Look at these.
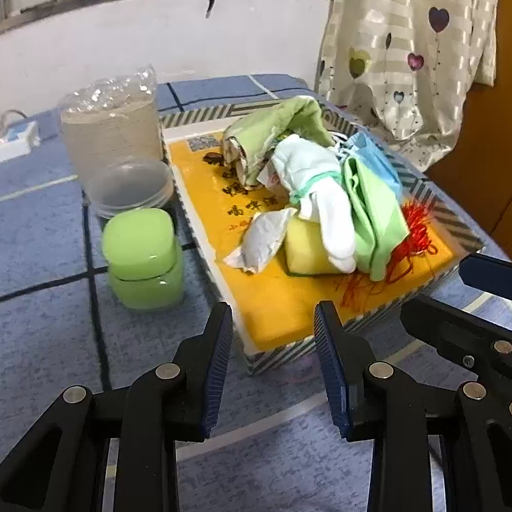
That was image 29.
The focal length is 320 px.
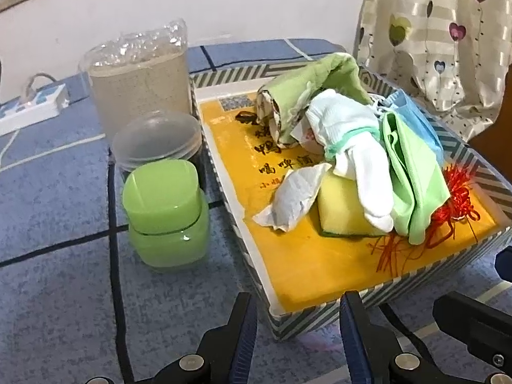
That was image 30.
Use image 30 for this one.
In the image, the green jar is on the left.
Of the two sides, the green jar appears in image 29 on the left.
